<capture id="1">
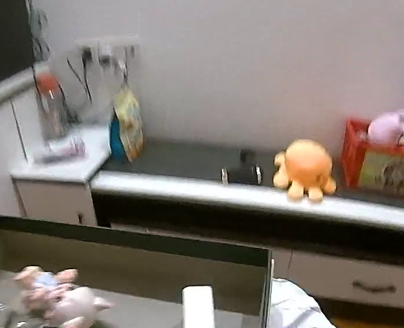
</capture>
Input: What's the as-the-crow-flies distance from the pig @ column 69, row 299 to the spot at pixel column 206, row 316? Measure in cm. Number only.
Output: 10.9
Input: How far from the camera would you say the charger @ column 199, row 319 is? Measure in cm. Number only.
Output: 23.7
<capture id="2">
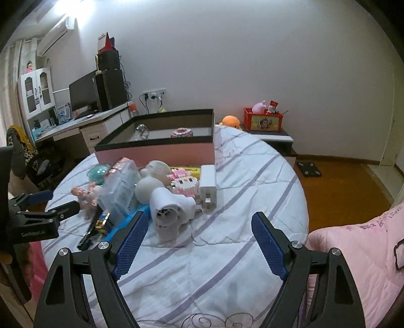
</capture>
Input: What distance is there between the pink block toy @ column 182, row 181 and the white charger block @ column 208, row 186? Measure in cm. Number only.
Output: 4.5
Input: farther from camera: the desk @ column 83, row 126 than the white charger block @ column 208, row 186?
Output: Yes.
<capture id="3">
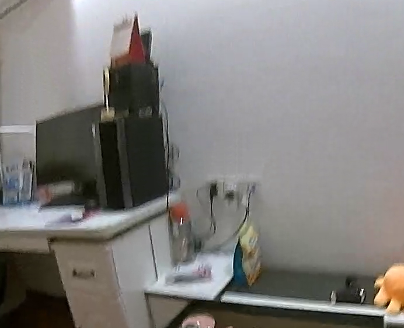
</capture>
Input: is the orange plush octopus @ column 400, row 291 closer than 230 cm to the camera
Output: Yes.
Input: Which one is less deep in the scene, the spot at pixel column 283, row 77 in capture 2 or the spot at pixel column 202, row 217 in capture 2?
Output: spot at pixel column 202, row 217 in capture 2
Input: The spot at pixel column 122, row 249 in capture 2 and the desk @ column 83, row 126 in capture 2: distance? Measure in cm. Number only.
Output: 139.4
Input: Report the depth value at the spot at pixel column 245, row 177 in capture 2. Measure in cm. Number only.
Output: 25.4
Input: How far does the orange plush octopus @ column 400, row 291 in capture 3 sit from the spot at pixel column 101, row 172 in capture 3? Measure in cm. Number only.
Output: 119.0
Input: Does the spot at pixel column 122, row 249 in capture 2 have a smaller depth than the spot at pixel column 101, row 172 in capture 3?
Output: Yes.
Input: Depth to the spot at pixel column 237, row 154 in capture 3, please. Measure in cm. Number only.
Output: 152.1
